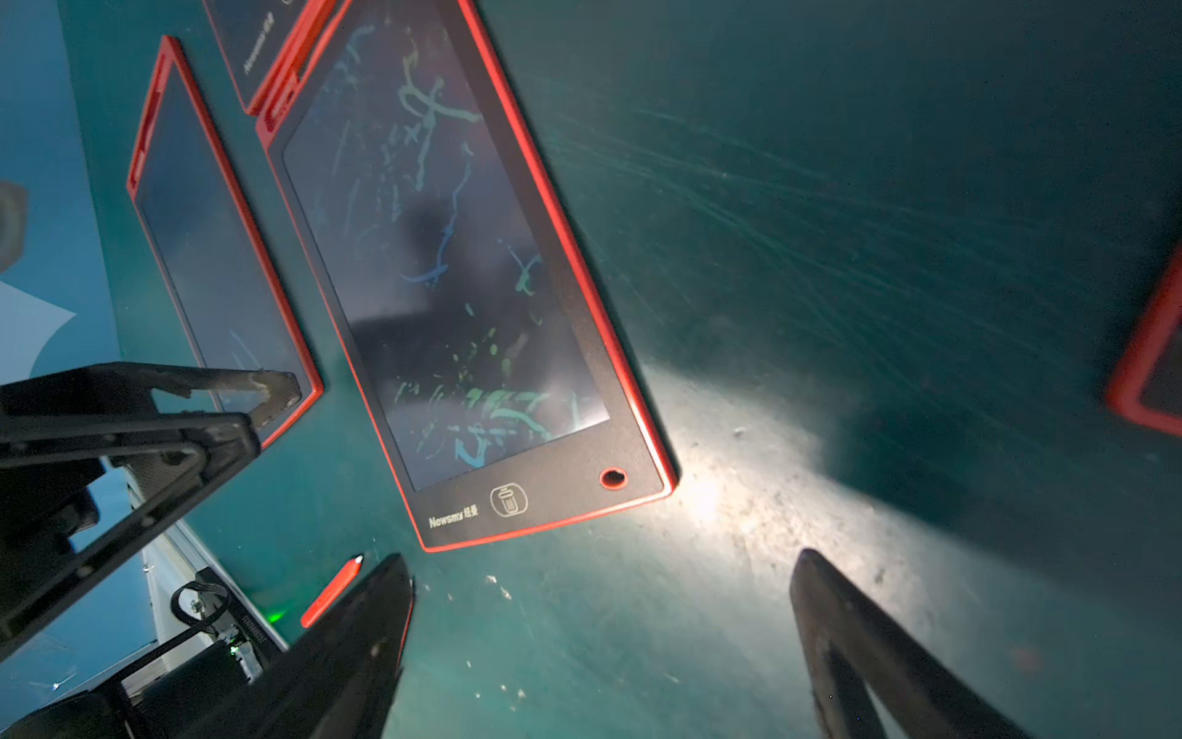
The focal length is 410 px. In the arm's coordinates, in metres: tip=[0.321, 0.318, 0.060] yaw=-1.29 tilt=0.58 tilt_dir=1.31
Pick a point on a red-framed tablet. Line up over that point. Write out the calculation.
Red-framed tablet: at (514, 427)
Where the gripper would land: (679, 494)
Offset right in the picture ≈ -0.068 m
Offset up in the picture ≈ 0.010 m
Picture right, in the arm's axes = (cos(yaw), sin(yaw)) = (cos(-1.29), sin(-1.29)) = (0.277, -0.961)
Picture up, in the arm's axes = (-sin(yaw), cos(yaw)) = (0.961, 0.277)
Move = offset right × picture right + offset up × picture up = -0.068 × (0.277, -0.961) + 0.010 × (0.961, 0.277) = (-0.009, 0.068) m
Target = tip + move = (0.321, 0.318) + (-0.009, 0.068) = (0.312, 0.386) m
Distance to move = √((-0.009)² + 0.068²) = 0.069 m
Lined up already (within 0.02 m)? 0.069 ≥ 0.02, so no
